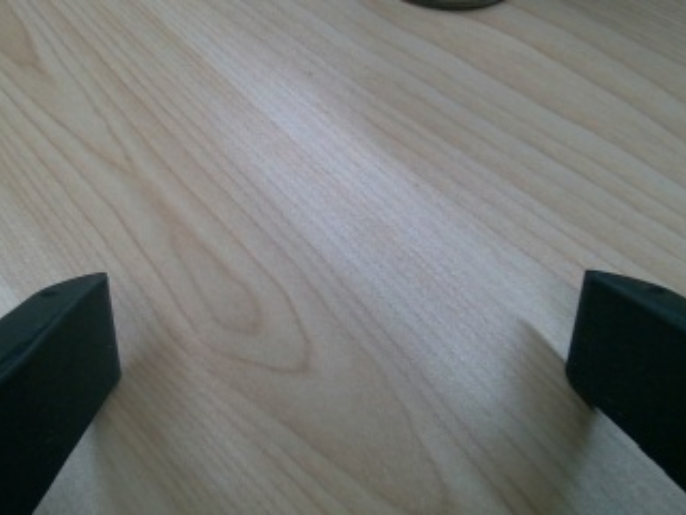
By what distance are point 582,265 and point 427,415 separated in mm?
55

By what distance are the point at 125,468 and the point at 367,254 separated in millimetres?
69

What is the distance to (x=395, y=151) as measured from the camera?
0.423 ft

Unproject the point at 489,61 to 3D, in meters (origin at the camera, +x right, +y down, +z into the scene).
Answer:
(0.045, -0.061, 0.149)

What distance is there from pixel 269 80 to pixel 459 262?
7.6 cm

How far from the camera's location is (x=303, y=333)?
103mm

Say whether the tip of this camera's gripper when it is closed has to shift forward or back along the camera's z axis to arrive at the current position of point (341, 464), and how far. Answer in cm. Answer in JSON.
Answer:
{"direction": "back", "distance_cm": 2.1}

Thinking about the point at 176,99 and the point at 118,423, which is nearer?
the point at 118,423

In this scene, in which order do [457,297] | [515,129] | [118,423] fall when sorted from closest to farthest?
1. [118,423]
2. [457,297]
3. [515,129]

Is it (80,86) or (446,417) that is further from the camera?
(80,86)

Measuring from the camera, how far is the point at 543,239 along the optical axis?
0.122m

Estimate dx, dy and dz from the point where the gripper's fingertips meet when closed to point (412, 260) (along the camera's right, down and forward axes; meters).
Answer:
(0.019, -0.006, 0.002)

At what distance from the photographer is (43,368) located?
5.9cm

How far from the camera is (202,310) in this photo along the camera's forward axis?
0.335 feet

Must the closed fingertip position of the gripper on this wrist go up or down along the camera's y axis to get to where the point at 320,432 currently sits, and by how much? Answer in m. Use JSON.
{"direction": "down", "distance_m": 0.029}

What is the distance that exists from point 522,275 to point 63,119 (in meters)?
0.127

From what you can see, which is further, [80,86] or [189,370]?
[80,86]

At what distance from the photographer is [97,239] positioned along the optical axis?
0.106m

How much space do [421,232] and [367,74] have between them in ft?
0.182

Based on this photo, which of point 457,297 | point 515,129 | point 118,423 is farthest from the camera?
point 515,129

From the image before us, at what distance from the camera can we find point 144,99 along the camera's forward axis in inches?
5.02

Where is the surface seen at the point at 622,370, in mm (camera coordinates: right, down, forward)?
(44, 18, 79)

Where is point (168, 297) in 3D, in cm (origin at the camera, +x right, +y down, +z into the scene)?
(-4.0, 0.9, 10.2)

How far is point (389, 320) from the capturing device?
0.350 feet

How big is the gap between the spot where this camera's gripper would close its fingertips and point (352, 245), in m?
0.010

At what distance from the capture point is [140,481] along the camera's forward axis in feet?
0.280

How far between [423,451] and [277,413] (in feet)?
0.099
